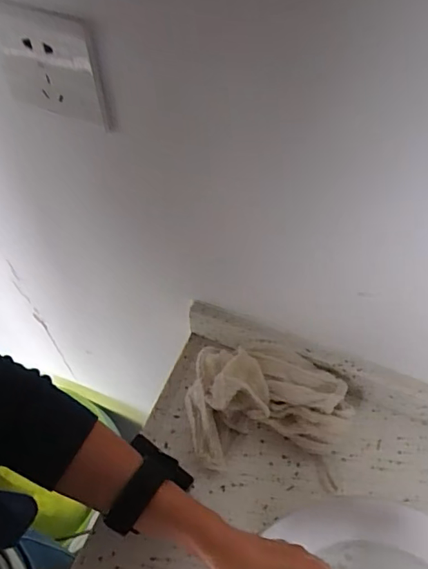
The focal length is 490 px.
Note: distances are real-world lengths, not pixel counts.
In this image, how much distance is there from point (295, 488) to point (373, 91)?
358mm

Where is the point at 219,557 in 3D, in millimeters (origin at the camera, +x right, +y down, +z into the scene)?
(4, 210, 366)

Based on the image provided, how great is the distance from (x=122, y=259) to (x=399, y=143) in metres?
0.32

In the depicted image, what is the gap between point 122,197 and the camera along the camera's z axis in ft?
1.55

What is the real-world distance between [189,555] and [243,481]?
85 millimetres

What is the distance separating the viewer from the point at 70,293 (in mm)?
664

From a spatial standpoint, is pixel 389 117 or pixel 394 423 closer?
pixel 389 117

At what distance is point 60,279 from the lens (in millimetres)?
645

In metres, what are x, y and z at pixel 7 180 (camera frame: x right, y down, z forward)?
(-0.209, -0.104, 0.511)

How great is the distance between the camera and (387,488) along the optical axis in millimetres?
470

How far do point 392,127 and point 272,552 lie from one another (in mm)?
334

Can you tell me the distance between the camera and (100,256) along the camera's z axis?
559 mm

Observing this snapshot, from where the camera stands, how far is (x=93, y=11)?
0.31 metres

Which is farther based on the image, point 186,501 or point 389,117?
point 186,501

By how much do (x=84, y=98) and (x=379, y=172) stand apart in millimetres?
221

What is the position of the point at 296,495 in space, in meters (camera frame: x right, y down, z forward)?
(0.080, 0.206, 0.466)

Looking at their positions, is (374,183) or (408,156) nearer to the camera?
(408,156)

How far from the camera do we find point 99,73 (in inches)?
14.05

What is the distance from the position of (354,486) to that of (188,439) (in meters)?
0.17

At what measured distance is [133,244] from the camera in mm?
523

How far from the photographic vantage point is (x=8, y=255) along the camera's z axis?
2.111 feet

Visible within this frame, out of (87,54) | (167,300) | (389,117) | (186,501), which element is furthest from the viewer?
(167,300)

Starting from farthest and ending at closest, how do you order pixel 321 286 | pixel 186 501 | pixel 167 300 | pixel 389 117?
pixel 167 300
pixel 321 286
pixel 186 501
pixel 389 117
